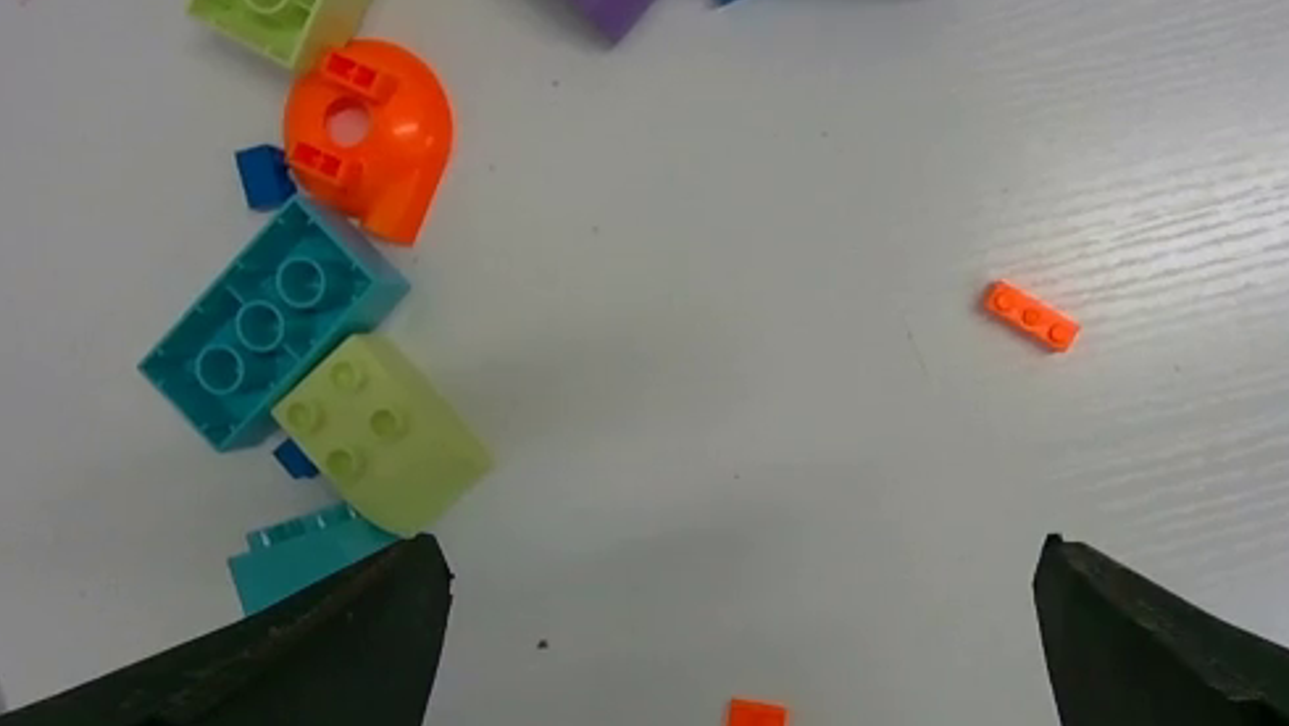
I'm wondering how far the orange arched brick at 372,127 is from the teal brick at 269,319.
Close to 5.7 cm.
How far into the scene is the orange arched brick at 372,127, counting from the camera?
Roughly 26.6 cm.
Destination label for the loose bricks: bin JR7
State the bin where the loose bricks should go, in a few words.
Bin JR7
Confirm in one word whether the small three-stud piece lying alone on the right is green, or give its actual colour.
Orange
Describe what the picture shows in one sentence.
Colourful toy building bricks lie on a pale surface, mostly grouped on the left, with two dark gripper fingers at the bottom of the view.
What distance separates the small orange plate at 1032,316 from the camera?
Maybe 26.2 cm.
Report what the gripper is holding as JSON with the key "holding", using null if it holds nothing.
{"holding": null}
